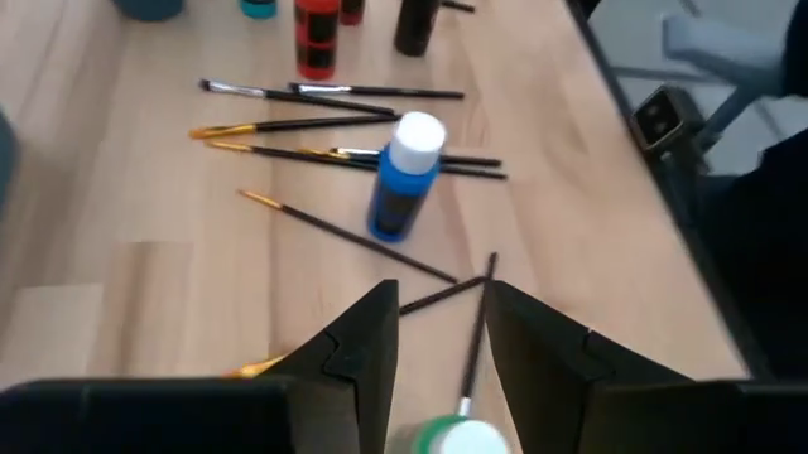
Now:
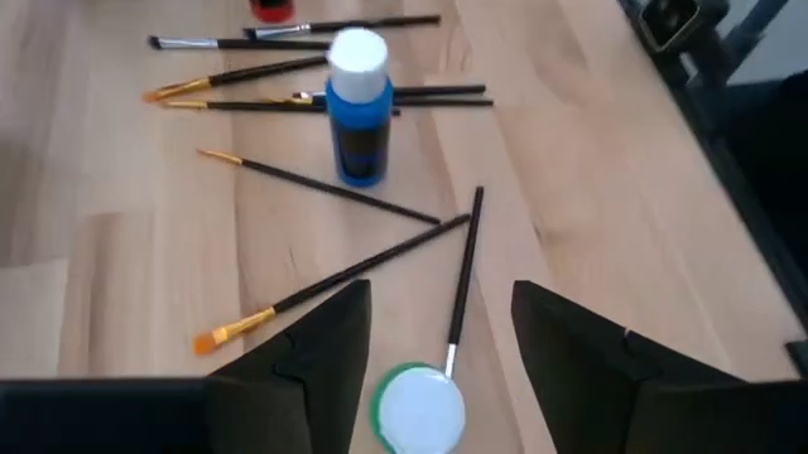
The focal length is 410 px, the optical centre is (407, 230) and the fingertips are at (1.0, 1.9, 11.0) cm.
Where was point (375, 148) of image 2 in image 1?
[410, 210]
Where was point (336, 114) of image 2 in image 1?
[385, 178]
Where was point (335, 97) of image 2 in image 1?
[389, 165]
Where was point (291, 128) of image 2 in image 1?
[325, 178]
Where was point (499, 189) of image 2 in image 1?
[510, 257]
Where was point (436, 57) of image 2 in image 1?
[458, 129]
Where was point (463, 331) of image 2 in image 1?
[475, 386]
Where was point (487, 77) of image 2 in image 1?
[503, 153]
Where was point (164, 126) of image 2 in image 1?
[207, 164]
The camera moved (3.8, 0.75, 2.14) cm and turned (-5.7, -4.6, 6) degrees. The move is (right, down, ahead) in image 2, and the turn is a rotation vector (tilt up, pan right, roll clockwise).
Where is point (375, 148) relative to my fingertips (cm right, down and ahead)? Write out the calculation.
Match in image 1: (410, 210)
Lens distortion: small
With the camera's turn undone = (410, 210) rotated by (5.7, 4.6, -6) degrees = (439, 167)
Parallax in x = 439 - 375 = 64 px
Pixels from centre = 439 - 407 = 32 px
Depth = (focal length × move right - pixels from centre × move ahead) / parallax = (410 × 3.8 - 32 × 2.14) / 64 = (1558 - 68.48) / 64 = 1489.52 / 64 = 23.3 cm
Right of the camera = (x - centre x) × depth / focal length = (375 - 407) × 23.3 / 410 = -1.8 cm
Down from the camera = (y - centre y) × depth / focal length = (148 - 230) × 23.3 / 410 = -4.7 cm
From the fingertips = (right, down, depth) - fingertips = (-1.8, -4.7, 23.3) - (1.0, 1.9, 11.0) = (-2.8, -6.6, 12.3) cm
Between the fingers? no
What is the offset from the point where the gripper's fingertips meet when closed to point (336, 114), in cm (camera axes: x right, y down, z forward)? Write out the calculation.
Match in image 1: (385, 178)
Lens distortion: small
With the camera's turn undone = (385, 178) rotated by (5.7, 4.6, -6) degrees = (410, 137)
Parallax in x = 410 - 336 = 74 px
Pixels from centre = 410 - 407 = 3 px
Depth = (focal length × move right - pixels from centre × move ahead) / parallax = (410 × 3.8 - 3 × 2.14) / 74 = (1558 - 6.42) / 74 = 1551.58 / 74 = 21.0 cm
Right of the camera = (x - centre x) × depth / focal length = (336 - 407) × 21.0 / 410 = -3.6 cm
Down from the camera = (y - centre y) × depth / focal length = (114 - 230) × 21.0 / 410 = -5.9 cm
From the fingertips = (right, down, depth) - fingertips = (-3.6, -5.9, 21.0) - (1.0, 1.9, 11.0) = (-4.6, -7.8, 10.0) cm
Between the fingers? no
